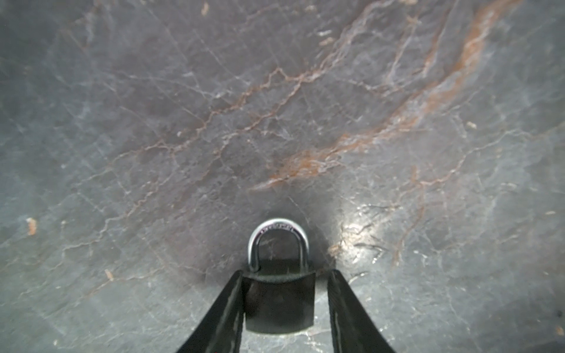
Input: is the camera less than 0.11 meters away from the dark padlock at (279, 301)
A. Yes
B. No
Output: A.
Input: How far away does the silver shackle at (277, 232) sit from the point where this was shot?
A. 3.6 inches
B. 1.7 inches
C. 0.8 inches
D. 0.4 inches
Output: A.
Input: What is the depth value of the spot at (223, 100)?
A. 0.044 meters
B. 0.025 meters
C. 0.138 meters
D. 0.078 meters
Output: D.
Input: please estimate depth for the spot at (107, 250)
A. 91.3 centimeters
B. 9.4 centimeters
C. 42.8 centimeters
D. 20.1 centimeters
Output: B.
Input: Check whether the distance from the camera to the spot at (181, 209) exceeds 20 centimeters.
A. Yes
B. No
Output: B.
